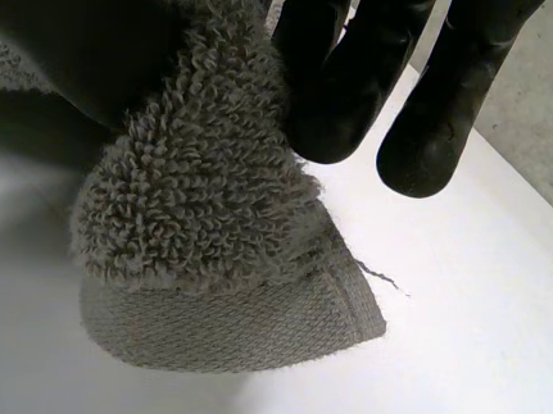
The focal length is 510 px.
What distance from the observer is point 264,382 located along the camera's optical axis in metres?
0.169

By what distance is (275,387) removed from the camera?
0.170m

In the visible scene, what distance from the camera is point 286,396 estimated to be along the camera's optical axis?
6.72 inches

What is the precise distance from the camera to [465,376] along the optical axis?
24.5cm

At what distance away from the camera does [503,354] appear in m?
0.281

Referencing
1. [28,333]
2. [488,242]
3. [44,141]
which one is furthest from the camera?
[488,242]

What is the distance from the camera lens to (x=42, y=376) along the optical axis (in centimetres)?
12.8

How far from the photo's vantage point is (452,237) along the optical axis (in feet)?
1.130

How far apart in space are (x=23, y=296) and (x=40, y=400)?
0.096 feet

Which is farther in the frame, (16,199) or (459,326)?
(459,326)

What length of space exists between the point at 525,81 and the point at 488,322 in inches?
15.28

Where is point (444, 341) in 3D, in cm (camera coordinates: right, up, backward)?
(8.3, -6.6, -25.2)

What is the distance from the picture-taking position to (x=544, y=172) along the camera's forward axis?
1.982 feet

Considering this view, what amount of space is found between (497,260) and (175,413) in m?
0.293

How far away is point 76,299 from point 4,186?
4.4 cm

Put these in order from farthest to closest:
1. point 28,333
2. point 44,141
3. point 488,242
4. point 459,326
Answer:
point 488,242 → point 459,326 → point 44,141 → point 28,333

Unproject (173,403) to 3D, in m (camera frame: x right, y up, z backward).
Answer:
(-0.030, -0.057, -0.145)

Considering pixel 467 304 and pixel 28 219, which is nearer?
pixel 28 219

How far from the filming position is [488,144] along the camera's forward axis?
2.010 feet

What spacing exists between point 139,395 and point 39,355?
0.096 feet

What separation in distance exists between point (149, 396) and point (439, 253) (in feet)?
0.730

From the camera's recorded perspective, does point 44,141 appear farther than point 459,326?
No

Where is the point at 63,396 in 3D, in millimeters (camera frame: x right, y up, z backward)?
(-55, -49, -128)
